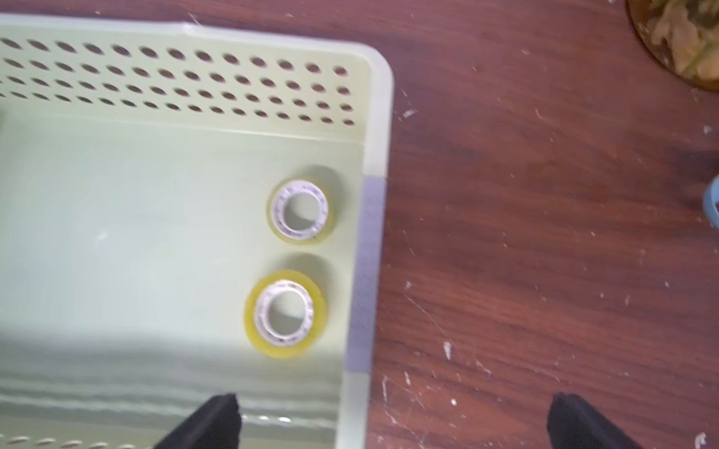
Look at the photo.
(1) Which of the surface at (373,3) or the surface at (62,392) is the shorter distance from the camera?
Solution: the surface at (62,392)
(2) What is the distance between the camera and the yellow rolls at (255,313)?
Solution: 214 mm
(3) Tell me how far into the scene the surface at (671,138) sits, measured from the camera.
Solution: 247 mm
(4) What depth would a depth sensor at the camera report for the surface at (207,190)?
Solution: 252 mm
